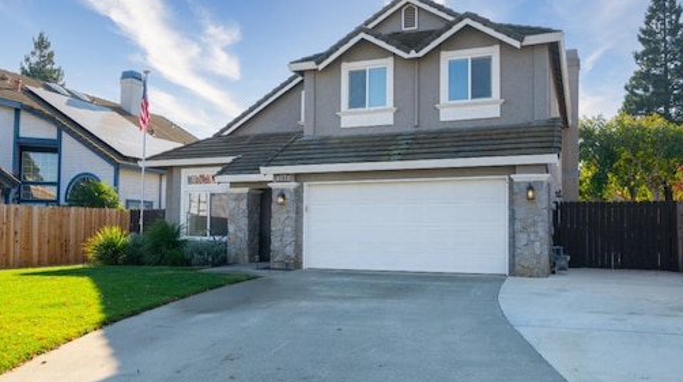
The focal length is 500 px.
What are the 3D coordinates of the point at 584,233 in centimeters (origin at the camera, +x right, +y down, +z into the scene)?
(678, 118, 1377)

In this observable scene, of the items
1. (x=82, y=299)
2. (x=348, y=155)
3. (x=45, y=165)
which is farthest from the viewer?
(x=45, y=165)

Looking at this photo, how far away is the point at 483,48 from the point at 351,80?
11.9ft

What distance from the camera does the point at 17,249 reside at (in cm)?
1530

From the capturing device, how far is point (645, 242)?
13.2m

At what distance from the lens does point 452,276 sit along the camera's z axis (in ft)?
36.8

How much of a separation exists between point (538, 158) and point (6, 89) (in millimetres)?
24342

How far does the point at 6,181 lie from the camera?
20.2 metres

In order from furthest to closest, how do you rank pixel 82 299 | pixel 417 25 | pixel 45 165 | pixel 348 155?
1. pixel 45 165
2. pixel 417 25
3. pixel 348 155
4. pixel 82 299

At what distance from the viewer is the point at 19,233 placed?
1538cm

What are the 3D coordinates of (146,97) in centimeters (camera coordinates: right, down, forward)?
(-635, -304, 1657)

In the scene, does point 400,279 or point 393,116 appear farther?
point 393,116

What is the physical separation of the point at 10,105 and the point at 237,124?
11964 mm

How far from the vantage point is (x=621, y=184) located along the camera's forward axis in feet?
86.3

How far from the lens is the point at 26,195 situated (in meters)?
22.8

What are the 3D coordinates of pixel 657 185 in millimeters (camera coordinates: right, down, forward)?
(16159, -270, 25212)

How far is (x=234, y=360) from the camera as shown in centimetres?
505

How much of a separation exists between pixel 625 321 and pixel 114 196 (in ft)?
63.9

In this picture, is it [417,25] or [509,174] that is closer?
[509,174]

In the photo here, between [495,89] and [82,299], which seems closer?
[82,299]

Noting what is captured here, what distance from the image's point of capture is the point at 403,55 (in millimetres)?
13156

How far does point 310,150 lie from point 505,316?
7875 mm

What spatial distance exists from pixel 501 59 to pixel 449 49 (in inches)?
52.6
